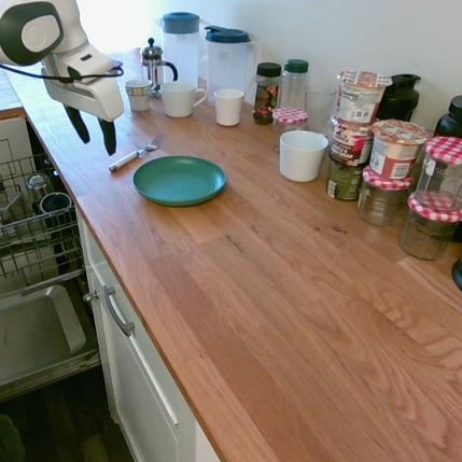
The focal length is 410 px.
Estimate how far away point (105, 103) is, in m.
0.716
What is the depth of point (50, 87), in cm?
82.4
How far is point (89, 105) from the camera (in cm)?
75.6
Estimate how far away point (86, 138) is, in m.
0.884
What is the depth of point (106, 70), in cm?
70.6
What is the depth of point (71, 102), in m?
0.799
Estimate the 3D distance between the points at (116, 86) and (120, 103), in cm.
3.0
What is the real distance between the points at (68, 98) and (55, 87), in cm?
3.8
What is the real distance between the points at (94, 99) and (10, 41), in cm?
17.3
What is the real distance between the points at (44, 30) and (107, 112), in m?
0.162
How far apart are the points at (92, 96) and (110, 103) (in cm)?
4.1
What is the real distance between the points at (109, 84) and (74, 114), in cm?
16.0
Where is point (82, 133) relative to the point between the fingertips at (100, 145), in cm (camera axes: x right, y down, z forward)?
-3.9, -2.8, 0.3
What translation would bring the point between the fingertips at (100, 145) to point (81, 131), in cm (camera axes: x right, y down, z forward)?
-4.1, -2.9, 0.0
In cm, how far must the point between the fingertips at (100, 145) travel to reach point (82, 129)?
5.1
